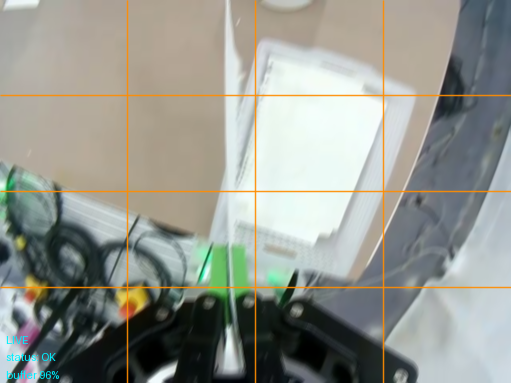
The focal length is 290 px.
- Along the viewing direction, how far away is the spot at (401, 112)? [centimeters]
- 34.5 cm
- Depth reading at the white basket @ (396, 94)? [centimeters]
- 34.8 cm
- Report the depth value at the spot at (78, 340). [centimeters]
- 72.8 cm
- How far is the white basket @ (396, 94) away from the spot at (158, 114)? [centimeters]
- 35.8 cm
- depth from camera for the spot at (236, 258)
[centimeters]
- 13.5 cm
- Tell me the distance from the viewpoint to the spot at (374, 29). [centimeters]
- 36.5 cm
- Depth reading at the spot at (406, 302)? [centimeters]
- 153.7 cm
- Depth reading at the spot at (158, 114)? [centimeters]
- 43.1 cm
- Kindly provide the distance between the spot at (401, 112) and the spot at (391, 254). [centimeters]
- 129.6 cm
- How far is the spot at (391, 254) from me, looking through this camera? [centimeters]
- 144.5 cm
